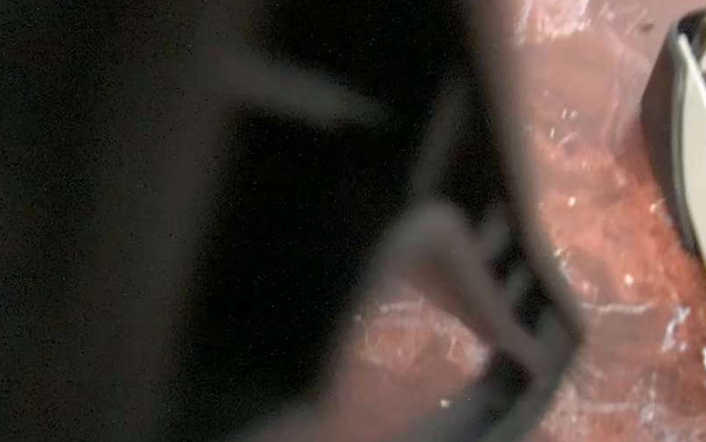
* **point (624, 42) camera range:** 0.226 m
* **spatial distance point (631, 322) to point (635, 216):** 0.034 m
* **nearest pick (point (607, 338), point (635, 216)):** point (607, 338)
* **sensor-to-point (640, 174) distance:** 0.188 m
